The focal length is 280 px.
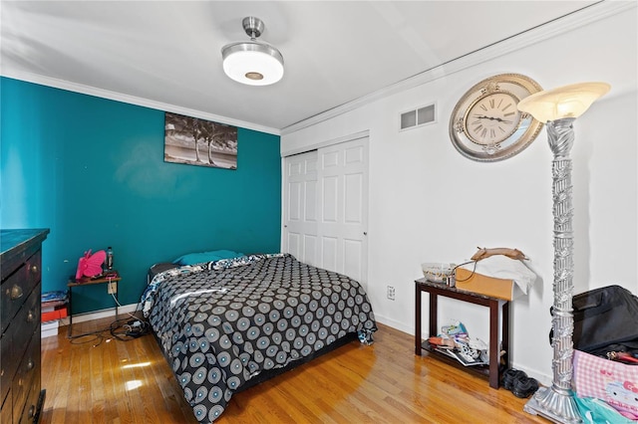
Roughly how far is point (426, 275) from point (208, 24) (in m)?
2.49

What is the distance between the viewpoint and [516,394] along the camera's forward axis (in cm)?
181

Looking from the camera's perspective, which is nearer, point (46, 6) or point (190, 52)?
point (46, 6)

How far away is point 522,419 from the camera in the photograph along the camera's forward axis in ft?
5.32

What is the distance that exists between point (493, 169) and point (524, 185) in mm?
245

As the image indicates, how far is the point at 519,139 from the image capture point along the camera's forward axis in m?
2.09

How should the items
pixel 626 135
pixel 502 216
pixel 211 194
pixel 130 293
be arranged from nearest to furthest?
1. pixel 626 135
2. pixel 502 216
3. pixel 130 293
4. pixel 211 194

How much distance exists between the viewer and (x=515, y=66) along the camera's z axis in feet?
6.92

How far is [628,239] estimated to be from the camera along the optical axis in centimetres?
168

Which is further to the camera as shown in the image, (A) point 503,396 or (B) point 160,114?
(B) point 160,114

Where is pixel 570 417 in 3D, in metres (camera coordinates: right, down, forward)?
(1.40, 1.14, 1.55)

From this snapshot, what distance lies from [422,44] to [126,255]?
11.9 ft

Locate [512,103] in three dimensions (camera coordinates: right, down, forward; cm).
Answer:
(146, -82, 211)

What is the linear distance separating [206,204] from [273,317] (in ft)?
7.39

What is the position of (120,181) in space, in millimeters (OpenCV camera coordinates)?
(-2228, -341, 3131)

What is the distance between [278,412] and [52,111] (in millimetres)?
3426

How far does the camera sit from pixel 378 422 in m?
1.61

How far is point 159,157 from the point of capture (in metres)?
3.37

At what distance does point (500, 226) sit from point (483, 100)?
1.02 m

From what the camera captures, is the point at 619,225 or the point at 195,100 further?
the point at 195,100

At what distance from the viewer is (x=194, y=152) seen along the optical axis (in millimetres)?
3607

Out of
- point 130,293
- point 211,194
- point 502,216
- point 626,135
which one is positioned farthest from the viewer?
point 211,194

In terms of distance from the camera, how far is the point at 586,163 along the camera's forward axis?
1828mm
